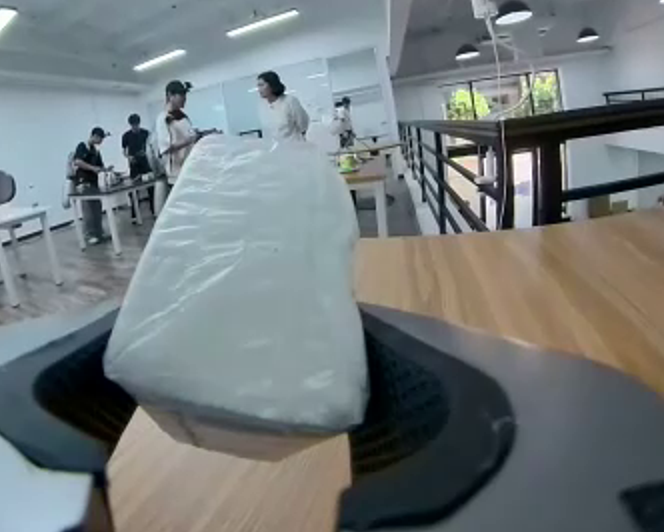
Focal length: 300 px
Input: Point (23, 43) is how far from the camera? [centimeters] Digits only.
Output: 214.7
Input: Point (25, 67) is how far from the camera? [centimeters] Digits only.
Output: 232.5
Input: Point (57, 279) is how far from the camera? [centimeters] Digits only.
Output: 217.9
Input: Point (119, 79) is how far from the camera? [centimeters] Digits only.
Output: 393.8
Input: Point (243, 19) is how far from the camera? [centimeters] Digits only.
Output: 420.2
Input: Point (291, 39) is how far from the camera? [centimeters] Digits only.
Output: 419.5
